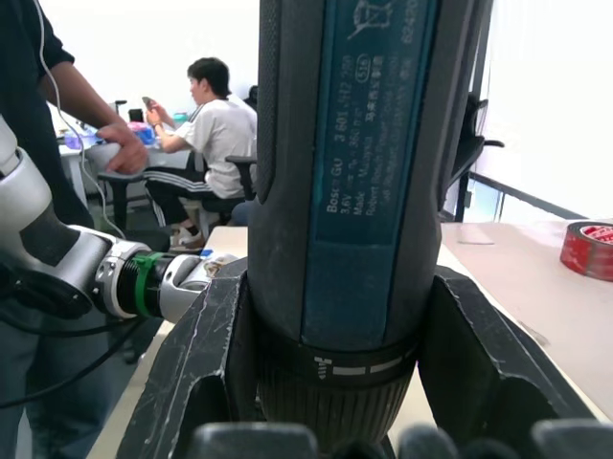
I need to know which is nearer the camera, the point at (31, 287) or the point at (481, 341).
The point at (481, 341).
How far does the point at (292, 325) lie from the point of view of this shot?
7.0cm.
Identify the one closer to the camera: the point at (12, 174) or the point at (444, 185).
The point at (444, 185).
